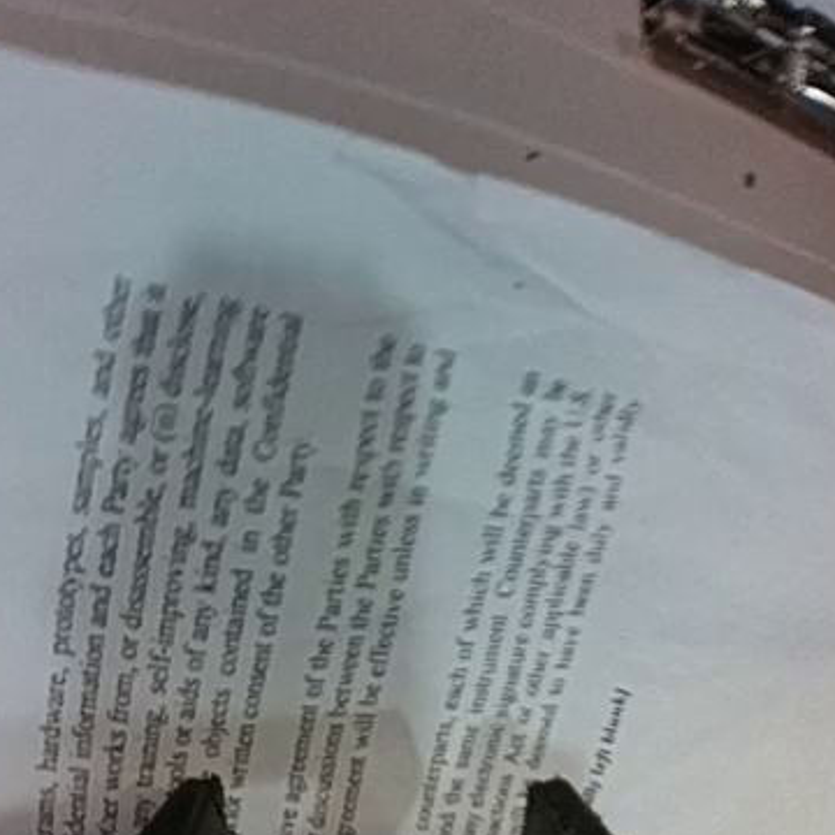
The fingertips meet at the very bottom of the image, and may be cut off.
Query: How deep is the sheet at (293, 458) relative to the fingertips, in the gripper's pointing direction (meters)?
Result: Close to 0.028 meters.
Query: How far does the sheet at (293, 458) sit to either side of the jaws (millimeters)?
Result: My estimate is 11 millimeters to the left.
